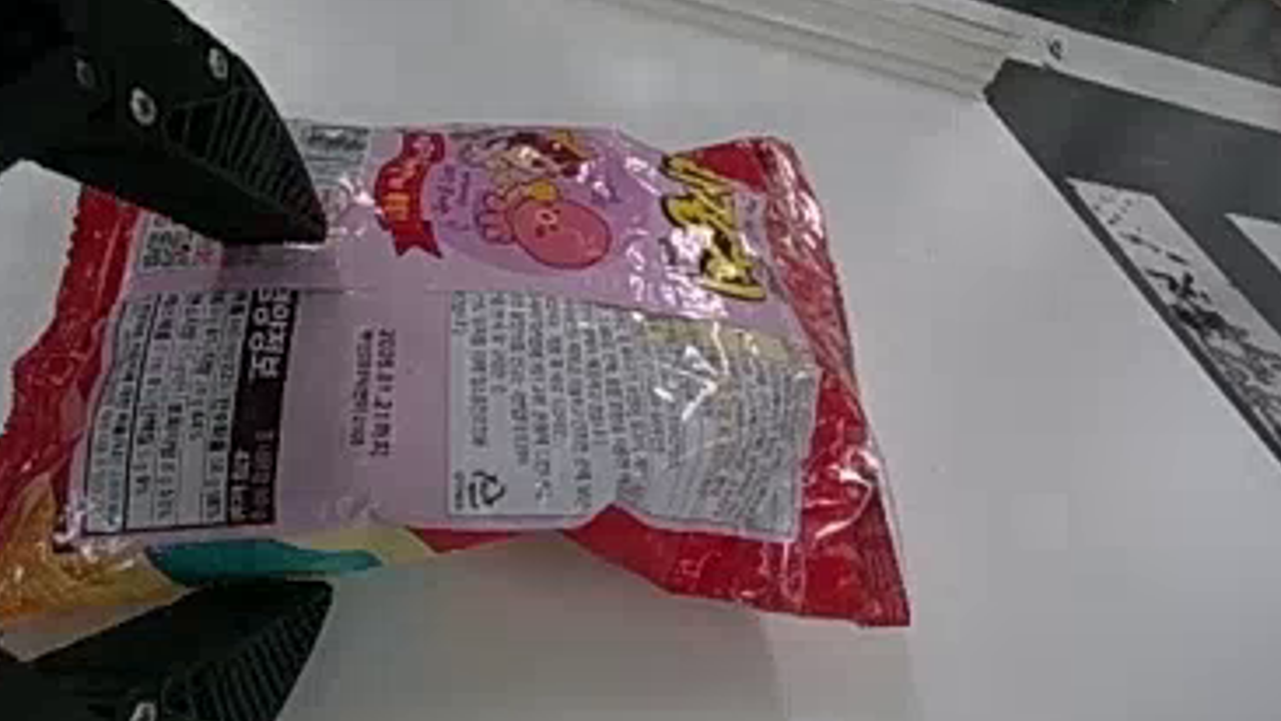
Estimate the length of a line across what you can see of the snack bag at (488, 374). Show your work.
Actual size ≈ 21.6 cm
Opposite edges: (15, 374), (852, 374)
Size in pixels = 852 − 15 = 837 px
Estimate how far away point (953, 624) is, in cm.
24.7
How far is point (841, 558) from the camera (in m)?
0.201
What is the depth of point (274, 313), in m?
0.171
